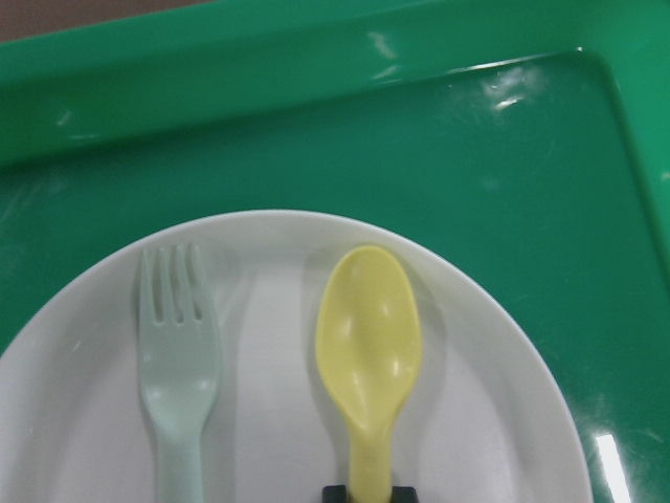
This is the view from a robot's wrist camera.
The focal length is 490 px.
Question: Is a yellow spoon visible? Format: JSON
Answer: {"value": true}

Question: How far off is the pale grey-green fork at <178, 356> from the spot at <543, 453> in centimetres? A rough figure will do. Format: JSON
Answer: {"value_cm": 12}

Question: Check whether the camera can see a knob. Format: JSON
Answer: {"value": false}

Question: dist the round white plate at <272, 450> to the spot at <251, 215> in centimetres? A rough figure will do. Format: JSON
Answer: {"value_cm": 8}

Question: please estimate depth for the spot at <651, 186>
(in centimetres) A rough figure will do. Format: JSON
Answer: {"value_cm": 17}

